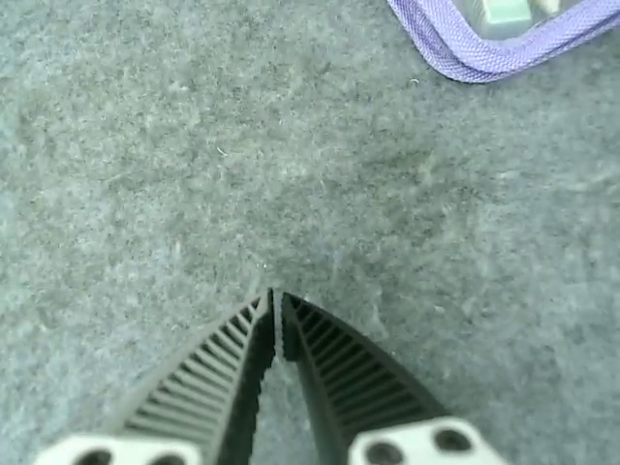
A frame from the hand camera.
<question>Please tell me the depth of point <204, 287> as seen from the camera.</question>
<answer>The depth is 0.162 m.</answer>
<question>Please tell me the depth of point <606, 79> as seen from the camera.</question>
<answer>The depth is 0.174 m.</answer>
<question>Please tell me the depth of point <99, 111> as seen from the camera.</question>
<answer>The depth is 0.186 m.</answer>
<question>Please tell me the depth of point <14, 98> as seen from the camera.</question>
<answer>The depth is 0.190 m.</answer>
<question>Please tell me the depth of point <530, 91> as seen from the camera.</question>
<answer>The depth is 0.175 m.</answer>
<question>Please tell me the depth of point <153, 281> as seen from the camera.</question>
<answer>The depth is 0.164 m.</answer>
